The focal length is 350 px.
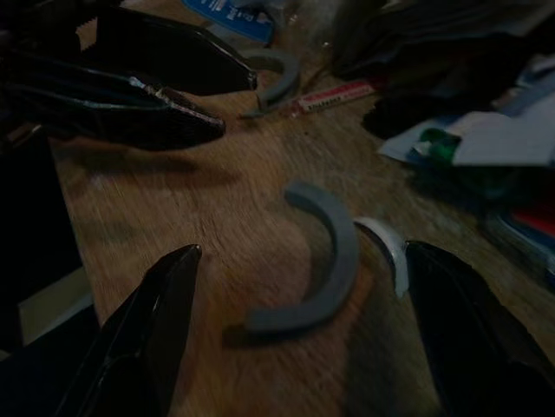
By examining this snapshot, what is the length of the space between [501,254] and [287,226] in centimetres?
7.8

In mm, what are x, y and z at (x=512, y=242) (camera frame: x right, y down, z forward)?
(80, 13, 121)

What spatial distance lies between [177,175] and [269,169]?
0.048m

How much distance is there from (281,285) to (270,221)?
0.032 m

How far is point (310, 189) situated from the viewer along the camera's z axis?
15.3cm

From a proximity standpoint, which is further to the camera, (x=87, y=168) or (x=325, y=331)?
(x=87, y=168)

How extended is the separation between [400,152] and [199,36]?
0.336ft

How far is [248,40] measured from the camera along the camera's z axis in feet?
0.821

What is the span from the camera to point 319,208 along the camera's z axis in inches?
5.75

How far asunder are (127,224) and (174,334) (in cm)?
9.6

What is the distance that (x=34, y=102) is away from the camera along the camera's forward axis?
0.119 metres

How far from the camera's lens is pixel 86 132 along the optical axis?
127 mm

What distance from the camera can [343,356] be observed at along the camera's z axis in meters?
0.109

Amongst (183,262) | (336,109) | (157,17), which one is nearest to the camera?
(183,262)

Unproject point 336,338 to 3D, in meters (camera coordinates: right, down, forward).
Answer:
(0.019, 0.043, 0.113)

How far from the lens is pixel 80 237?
165 mm

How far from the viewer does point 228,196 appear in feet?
0.548

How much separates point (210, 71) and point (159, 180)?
6.1 centimetres

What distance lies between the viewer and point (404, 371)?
0.339 feet

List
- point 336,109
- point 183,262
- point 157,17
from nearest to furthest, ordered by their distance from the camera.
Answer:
1. point 183,262
2. point 157,17
3. point 336,109

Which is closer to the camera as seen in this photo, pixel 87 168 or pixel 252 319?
pixel 252 319

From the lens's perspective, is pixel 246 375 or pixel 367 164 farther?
pixel 367 164

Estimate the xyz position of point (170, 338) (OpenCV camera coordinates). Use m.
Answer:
(-0.025, 0.031, 0.081)
